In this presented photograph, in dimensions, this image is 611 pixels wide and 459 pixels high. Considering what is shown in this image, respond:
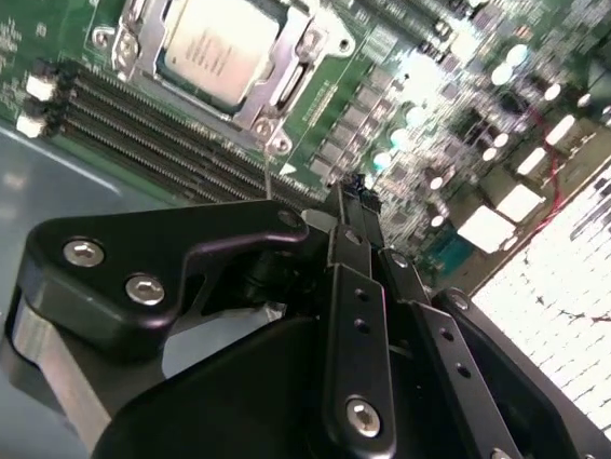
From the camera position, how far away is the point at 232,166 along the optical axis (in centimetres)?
22.2

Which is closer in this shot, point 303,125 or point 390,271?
point 390,271

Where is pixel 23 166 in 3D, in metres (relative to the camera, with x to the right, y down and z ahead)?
(-0.133, -0.029, 0.203)

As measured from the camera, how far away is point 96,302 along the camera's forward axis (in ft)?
0.217

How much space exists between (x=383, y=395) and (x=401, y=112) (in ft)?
0.535

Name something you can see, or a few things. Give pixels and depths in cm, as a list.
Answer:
- thin metal rod (267, 164): 22.2 cm

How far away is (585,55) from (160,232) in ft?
0.662

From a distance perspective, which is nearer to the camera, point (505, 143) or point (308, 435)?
point (308, 435)

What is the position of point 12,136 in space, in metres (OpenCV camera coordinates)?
(-0.145, -0.046, 0.214)

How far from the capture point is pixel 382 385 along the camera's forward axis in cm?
7.1

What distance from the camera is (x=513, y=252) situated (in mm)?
199

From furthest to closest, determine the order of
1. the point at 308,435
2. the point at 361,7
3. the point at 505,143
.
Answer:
the point at 505,143 → the point at 361,7 → the point at 308,435

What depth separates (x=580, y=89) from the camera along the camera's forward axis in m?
0.193

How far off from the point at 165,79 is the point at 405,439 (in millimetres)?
185

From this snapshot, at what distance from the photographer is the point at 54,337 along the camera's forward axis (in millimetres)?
70

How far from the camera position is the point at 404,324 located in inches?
3.92

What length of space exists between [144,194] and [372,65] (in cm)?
13.7

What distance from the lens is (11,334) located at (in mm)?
78
